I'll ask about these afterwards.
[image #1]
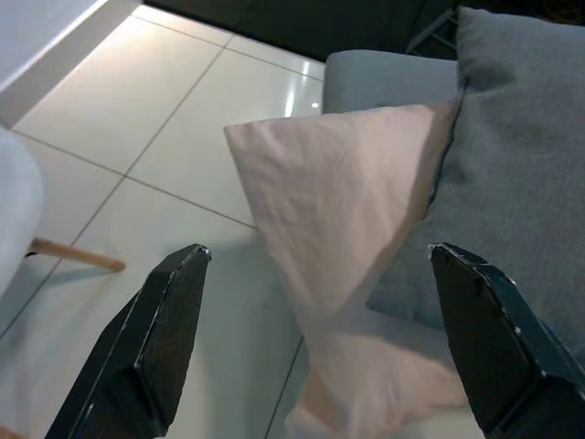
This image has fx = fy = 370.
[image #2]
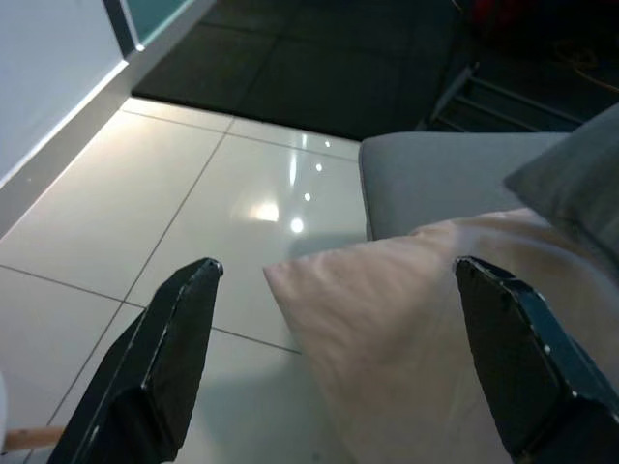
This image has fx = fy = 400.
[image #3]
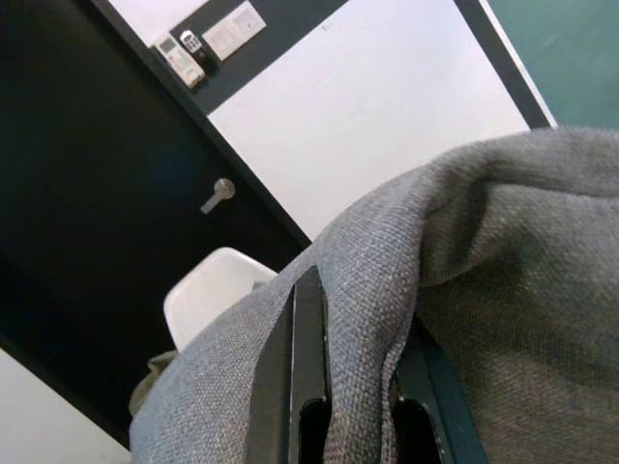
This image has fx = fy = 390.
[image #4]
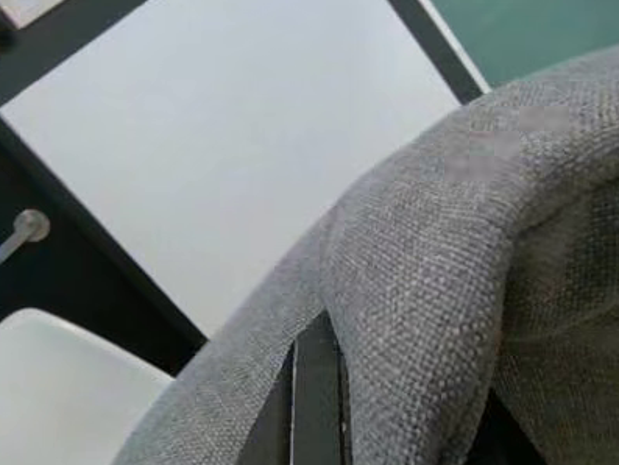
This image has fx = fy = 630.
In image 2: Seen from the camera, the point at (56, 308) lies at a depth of eighty-four centimetres.
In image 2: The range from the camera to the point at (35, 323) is eighty-two centimetres.
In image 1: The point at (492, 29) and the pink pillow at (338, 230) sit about twenty-nine centimetres from each other.
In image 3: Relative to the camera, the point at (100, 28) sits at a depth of ninety-six centimetres.
